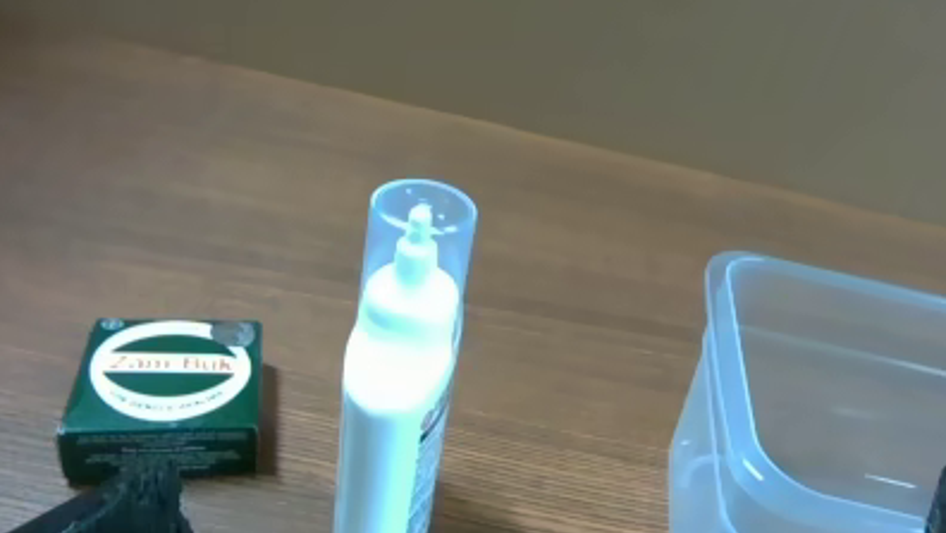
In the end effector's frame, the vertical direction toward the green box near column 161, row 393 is down.
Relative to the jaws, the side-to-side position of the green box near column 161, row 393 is 14 centimeters to the left.
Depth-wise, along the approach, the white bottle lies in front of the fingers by 10 centimeters.
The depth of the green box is 28 centimeters.
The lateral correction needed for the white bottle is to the left.
